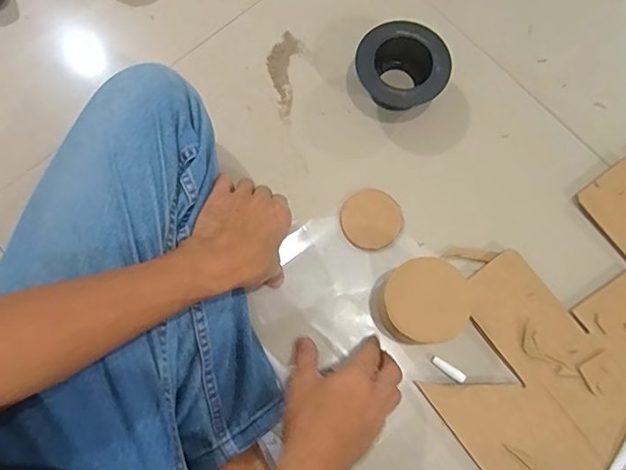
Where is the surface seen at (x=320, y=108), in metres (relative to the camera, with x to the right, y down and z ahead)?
(0.009, -0.156, 0.620)

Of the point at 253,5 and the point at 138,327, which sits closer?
the point at 138,327

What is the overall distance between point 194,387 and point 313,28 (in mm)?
460

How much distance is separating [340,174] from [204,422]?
30.9 cm

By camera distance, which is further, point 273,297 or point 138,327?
point 273,297

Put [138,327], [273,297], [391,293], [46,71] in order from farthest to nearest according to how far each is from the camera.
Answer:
[46,71] > [273,297] > [391,293] > [138,327]

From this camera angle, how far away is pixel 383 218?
58.3 cm

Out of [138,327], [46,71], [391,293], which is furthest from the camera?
[46,71]

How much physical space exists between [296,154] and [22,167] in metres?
0.33

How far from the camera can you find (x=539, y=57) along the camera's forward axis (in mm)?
645

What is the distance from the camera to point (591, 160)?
23.85 inches

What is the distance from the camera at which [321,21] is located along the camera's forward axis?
653 millimetres

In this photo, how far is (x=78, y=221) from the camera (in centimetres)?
44.4

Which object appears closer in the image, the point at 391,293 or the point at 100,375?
the point at 100,375

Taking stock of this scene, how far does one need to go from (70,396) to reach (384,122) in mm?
442

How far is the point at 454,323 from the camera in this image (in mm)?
504

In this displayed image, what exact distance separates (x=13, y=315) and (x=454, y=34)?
583mm

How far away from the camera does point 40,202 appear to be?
455mm

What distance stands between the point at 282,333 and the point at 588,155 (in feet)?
1.39

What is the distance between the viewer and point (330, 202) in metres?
0.59

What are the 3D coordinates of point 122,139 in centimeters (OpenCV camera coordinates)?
(-17.5, -8.8, 46.3)

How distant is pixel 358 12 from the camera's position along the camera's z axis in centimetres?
65.3

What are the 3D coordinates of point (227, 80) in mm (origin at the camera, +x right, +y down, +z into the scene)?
(-106, -193, 627)
